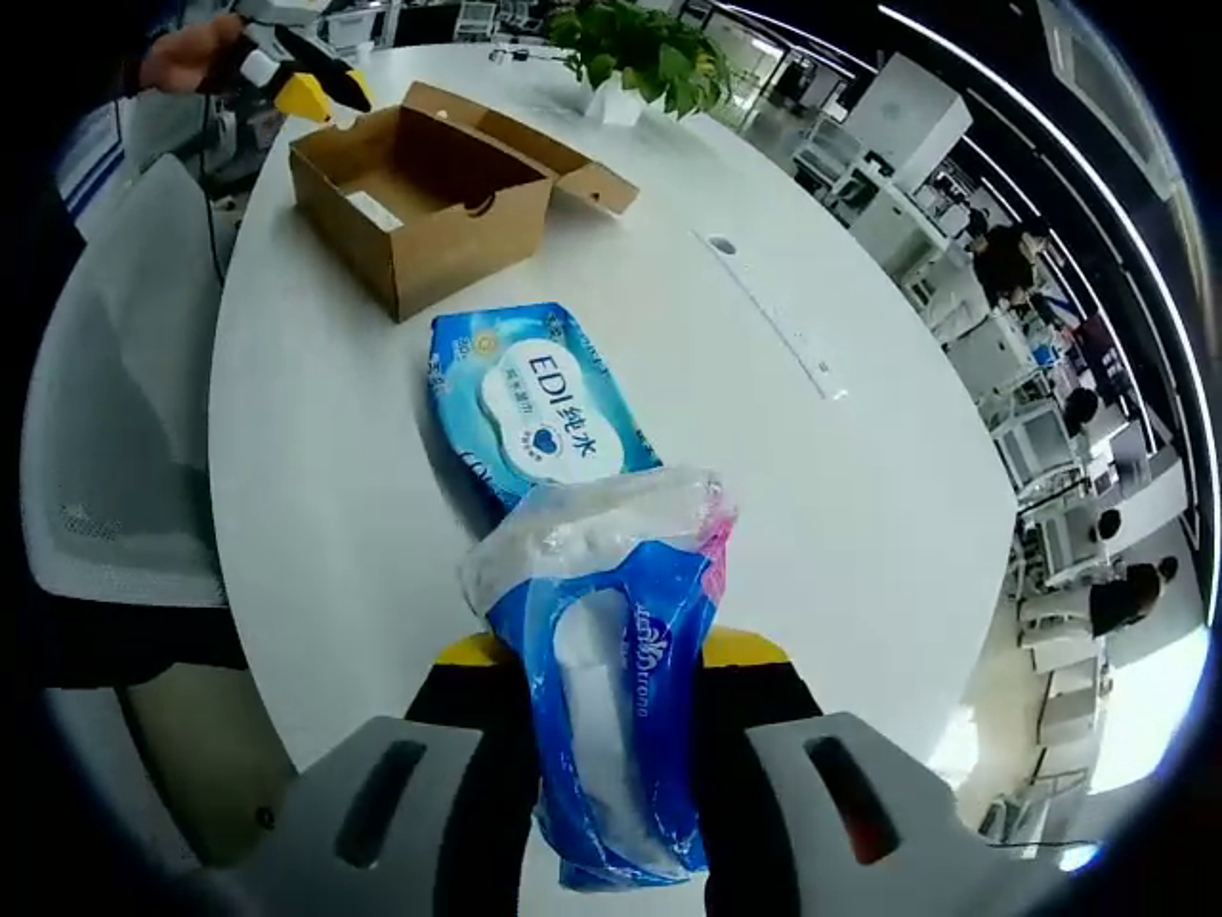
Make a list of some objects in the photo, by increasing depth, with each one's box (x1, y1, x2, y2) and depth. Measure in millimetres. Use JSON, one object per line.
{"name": "blue wet wipes pack", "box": [462, 468, 735, 890], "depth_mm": 81}
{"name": "blue wet wipes pack", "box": [428, 304, 661, 508], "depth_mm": 240}
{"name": "white desk", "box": [210, 46, 1016, 766], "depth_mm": 341}
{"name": "brown cardboard box", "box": [290, 84, 636, 321], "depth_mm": 360}
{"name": "white desk", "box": [848, 162, 951, 287], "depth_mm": 1990}

